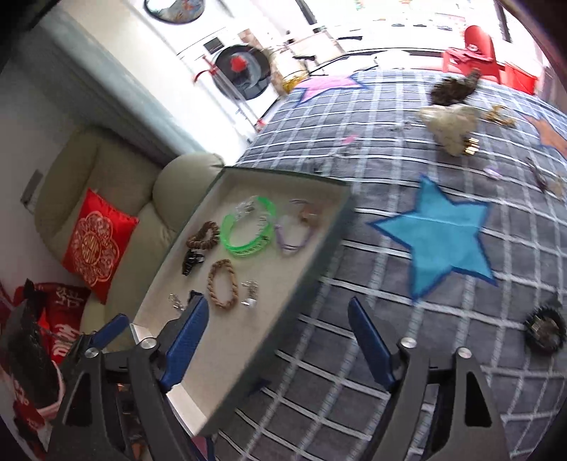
Prompt: How much farther from the viewer is pixel [105, 273] than pixel [370, 142]?
Response: 44.7 cm

Prompt: Based on this photo, what's the distance between pixel [434, 389] and pixel [105, 273]?
Response: 102.3 cm

Prompt: which is nearer, pixel [434, 389] or pixel [242, 394]
Response: pixel [434, 389]

Prompt: For pixel [250, 425] and pixel [245, 90], which is farther from the camera?
Response: pixel [245, 90]

Prompt: How far does pixel [343, 411] lie from the point of view of this shot?
Response: 13.0 cm

Prompt: distance pixel [343, 411] and pixel [245, 90]
Response: 192.0 cm

